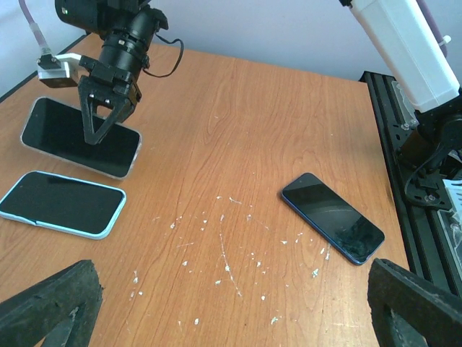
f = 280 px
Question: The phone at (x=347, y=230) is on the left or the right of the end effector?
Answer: Right.

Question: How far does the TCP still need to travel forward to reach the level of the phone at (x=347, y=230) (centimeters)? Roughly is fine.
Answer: 25 cm.

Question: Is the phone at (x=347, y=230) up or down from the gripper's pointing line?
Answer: Down.

